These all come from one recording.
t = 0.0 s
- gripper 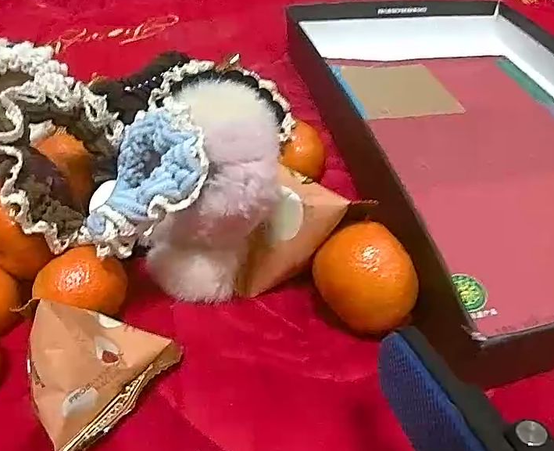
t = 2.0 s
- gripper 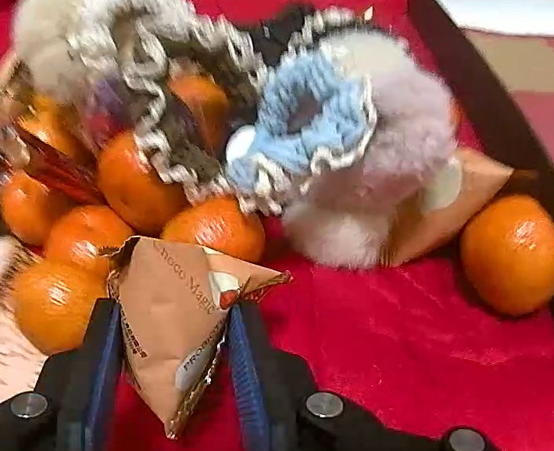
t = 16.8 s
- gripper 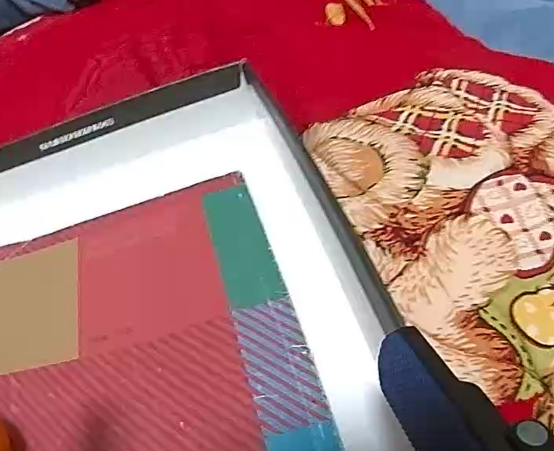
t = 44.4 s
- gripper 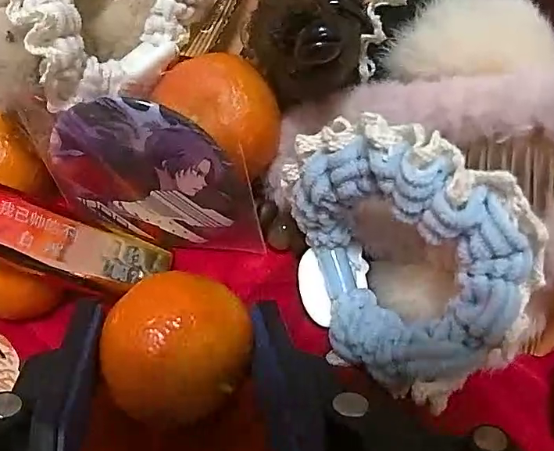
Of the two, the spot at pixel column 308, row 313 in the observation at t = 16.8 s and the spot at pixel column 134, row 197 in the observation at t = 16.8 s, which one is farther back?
the spot at pixel column 134, row 197 in the observation at t = 16.8 s
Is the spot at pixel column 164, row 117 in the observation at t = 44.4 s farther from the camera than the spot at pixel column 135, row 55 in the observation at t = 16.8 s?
no
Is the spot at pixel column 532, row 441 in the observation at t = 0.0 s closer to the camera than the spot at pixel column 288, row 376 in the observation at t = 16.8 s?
yes
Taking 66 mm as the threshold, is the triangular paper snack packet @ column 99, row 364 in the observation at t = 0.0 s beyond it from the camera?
yes
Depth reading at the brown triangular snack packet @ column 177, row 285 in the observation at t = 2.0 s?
115 mm
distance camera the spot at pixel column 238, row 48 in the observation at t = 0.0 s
391 mm
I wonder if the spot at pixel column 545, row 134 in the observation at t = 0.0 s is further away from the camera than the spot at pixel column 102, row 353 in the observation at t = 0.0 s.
yes
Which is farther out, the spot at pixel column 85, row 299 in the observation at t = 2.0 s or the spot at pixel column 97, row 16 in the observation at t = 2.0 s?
the spot at pixel column 97, row 16 in the observation at t = 2.0 s
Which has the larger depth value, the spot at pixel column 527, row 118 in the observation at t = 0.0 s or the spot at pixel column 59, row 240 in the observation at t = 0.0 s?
the spot at pixel column 527, row 118 in the observation at t = 0.0 s
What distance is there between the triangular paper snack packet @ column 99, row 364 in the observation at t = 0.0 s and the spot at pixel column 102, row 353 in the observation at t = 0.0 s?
4 mm
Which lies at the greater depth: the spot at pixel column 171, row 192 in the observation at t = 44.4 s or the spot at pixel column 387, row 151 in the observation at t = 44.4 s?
the spot at pixel column 171, row 192 in the observation at t = 44.4 s
